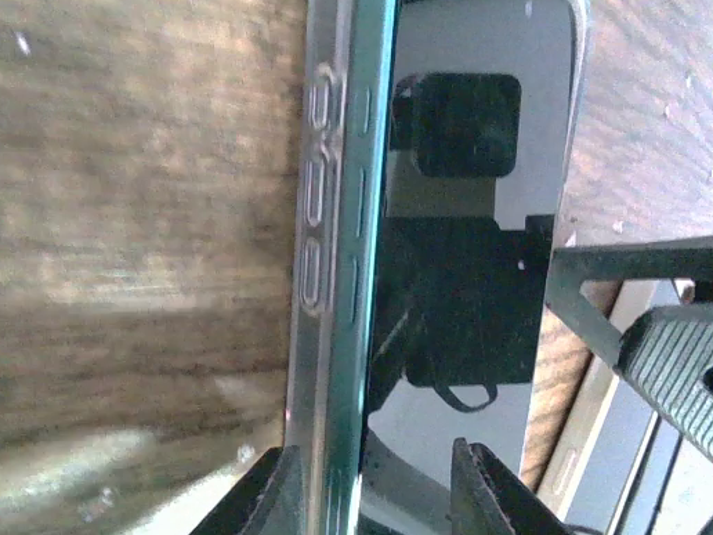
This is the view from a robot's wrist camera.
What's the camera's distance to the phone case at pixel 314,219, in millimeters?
97 millimeters

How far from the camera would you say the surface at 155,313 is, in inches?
3.3 inches

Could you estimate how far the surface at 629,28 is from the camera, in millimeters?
174 millimeters

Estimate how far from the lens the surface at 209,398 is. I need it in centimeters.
9.3 centimeters

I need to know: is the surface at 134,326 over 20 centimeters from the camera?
no

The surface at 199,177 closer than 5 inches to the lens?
yes

